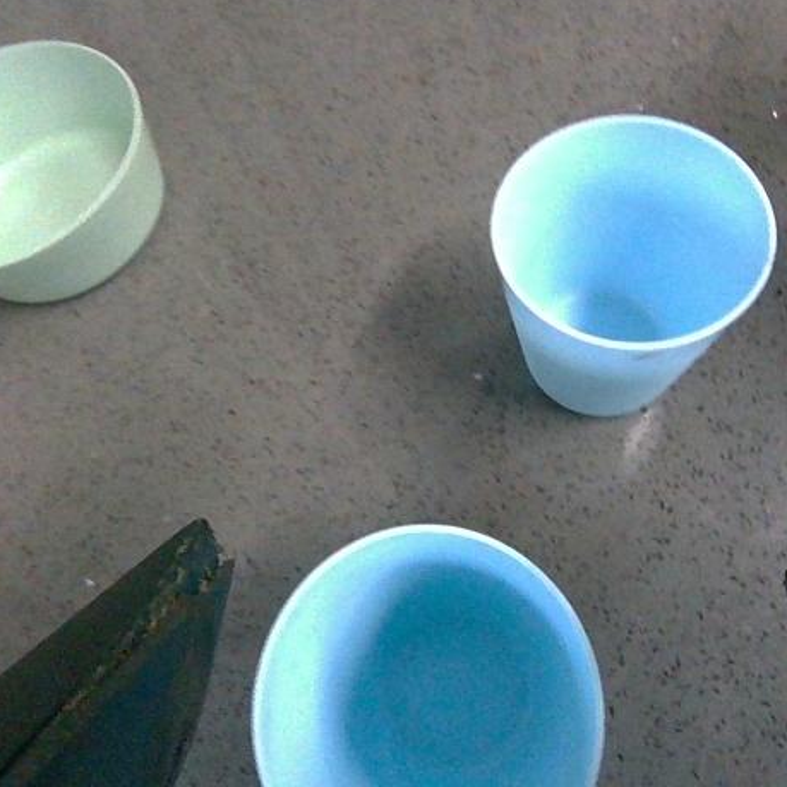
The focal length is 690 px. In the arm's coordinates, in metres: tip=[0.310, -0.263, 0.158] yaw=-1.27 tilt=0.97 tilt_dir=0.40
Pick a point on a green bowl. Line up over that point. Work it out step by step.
Green bowl: at (14, 170)
Going straight down, the gripper lands at: (508, 628)
Offset right in the image: about -0.230 m
Offset up in the image: about 0.205 m
Image right, in the arm's axes = (cos(yaw), sin(yaw)) = (cos(-1.27), sin(-1.27)) = (0.296, -0.955)
Image up, in the arm's axes = (-sin(yaw), cos(yaw)) = (0.955, 0.296)
Move = offset right * image right + offset up * image up = -0.230 * (0.296, -0.955) + 0.205 * (0.955, 0.296) = (0.128, 0.280) m
Target = tip + move = (0.310, -0.263) + (0.128, 0.280) = (0.438, 0.017) m
Length of the move = sqrt(0.128^2 + 0.280^2) = 0.308 m
Lined up before moving (within 0.02 m)? 0.308 >= 0.02, so no
